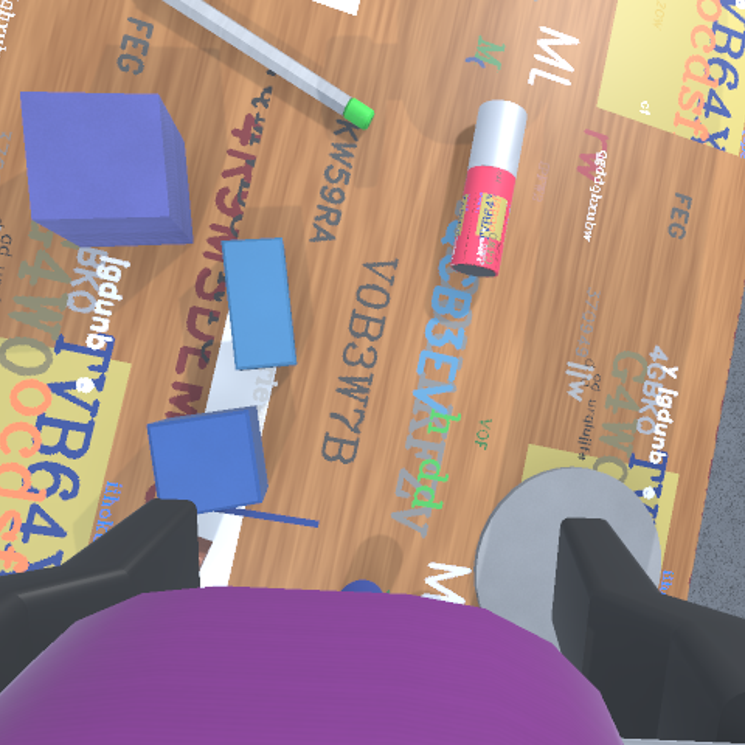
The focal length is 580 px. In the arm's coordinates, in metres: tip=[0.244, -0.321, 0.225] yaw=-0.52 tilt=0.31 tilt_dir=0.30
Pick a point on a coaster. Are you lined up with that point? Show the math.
Coaster: pixel (533, 540)
Spot straight below the gripper: (340, 458)
Error right in the picture ≈ 0.087 m
Error up in the picture ≈ -0.035 m
Picture right, in the arm's axes = (cos(yaw), sin(yaw)) = (cos(-0.52), sin(-0.52)) = (0.868, -0.497)
Picture up, in the arm's axes = (-sin(yaw), cos(yaw)) = (0.497, 0.868)
Move = error right * picture right + error up * picture up = 0.087 * (0.868, -0.497) + (-0.035) * (0.497, 0.868) = (0.058, -0.074) m
New position = tip + move = (0.244, -0.321) + (0.058, -0.074) = (0.302, -0.395) m
Length of the move = sqrt(0.058^2 + (-0.074)^2) = 0.094 m
Lined up (within 0.02 m)? 0.094 >= 0.02, so no
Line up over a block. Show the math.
Block: pixel (210, 458)
Spot straight below the gripper: (340, 458)
Error right in the picture ≈ -0.046 m
Error up in the picture ≈ 0.004 m
Picture right, in the arm's axes = (cos(yaw), sin(yaw)) = (cos(-0.52), sin(-0.52)) = (0.868, -0.497)
Picture up, in the arm's axes = (-sin(yaw), cos(yaw)) = (0.497, 0.868)
Move = error right * picture right + error up * picture up = -0.046 * (0.868, -0.497) + 0.004 * (0.497, 0.868) = (-0.038, 0.026) m
New position = tip + move = (0.244, -0.321) + (-0.038, 0.026) = (0.206, -0.295) m
Length of the move = sqrt((-0.038)^2 + 0.026^2) = 0.046 m
Lined up before moving (within 0.02 m)? 0.046 >= 0.02, so no
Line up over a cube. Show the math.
Cube: pixel (106, 168)
Spot straight below the gripper: (340, 458)
Error right in the picture ≈ -0.081 m
Error up in the picture ≈ 0.098 m
Picture right, in the arm's axes = (cos(yaw), sin(yaw)) = (cos(-0.52), sin(-0.52)) = (0.868, -0.497)
Picture up, in the arm's axes = (-sin(yaw), cos(yaw)) = (0.497, 0.868)
Move = error right * picture right + error up * picture up = -0.081 * (0.868, -0.497) + 0.098 * (0.497, 0.868) = (-0.022, 0.125) m
New position = tip + move = (0.244, -0.321) + (-0.022, 0.125) = (0.222, -0.196) m
Length of the move = sqrt((-0.022)^2 + 0.125^2) = 0.127 m
Lined up before moving (within 0.02 m)? 0.127 >= 0.02, so no
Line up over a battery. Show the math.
Battery: pixel (489, 188)
Spot straight below the gripper: (340, 458)
Error right in the picture ≈ 0.054 m
Error up in the picture ≈ 0.114 m
Picture right, in the arm's axes = (cos(yaw), sin(yaw)) = (cos(-0.52), sin(-0.52)) = (0.868, -0.497)
Picture up, in the arm's axes = (-sin(yaw), cos(yaw)) = (0.497, 0.868)
Move = error right * picture right + error up * picture up = 0.054 * (0.868, -0.497) + 0.114 * (0.497, 0.868) = (0.104, 0.072) m
New position = tip + move = (0.244, -0.321) + (0.104, 0.072) = (0.348, -0.249) m
Length of the move = sqrt(0.104^2 + 0.072^2) = 0.126 m
Lined up before moving (within 0.02 m)? 0.126 >= 0.02, so no
